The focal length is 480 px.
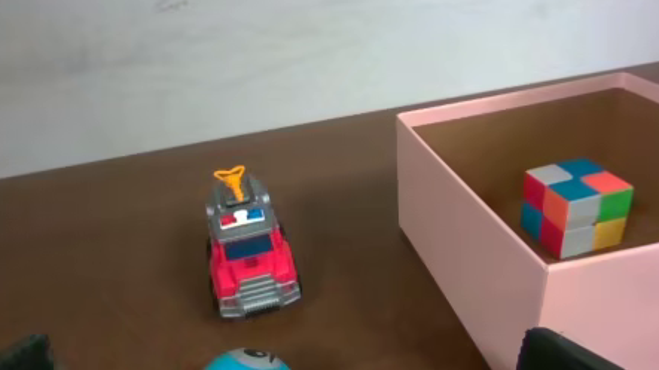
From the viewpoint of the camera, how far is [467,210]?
0.279 meters

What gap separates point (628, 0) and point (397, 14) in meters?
0.308

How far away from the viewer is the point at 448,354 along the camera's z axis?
0.305m

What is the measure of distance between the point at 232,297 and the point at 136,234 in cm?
17.7

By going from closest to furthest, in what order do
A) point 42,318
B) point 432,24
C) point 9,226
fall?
point 42,318
point 9,226
point 432,24

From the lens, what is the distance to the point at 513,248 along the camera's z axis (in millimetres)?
234

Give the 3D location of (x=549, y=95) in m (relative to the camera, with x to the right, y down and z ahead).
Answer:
(0.169, -0.069, 0.386)

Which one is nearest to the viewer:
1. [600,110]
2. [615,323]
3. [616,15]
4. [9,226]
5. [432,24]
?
[615,323]

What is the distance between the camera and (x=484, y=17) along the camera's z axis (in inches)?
24.42

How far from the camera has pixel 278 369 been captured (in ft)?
0.797

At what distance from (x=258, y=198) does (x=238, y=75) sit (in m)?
0.294

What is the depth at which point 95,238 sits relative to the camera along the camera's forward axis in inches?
17.73

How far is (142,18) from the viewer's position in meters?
0.538

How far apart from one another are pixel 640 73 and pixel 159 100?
630mm

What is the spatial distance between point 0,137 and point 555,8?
71.7cm

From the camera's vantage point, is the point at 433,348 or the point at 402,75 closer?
the point at 433,348

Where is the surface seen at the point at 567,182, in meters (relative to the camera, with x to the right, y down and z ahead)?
(0.172, -0.002, 0.363)

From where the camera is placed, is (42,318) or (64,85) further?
(64,85)

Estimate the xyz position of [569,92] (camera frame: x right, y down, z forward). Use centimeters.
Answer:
(18.5, -7.2, 38.8)

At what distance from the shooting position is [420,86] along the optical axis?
648mm

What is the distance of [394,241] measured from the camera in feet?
1.335

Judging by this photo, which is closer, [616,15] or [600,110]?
[600,110]

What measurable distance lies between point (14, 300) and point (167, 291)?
133 mm
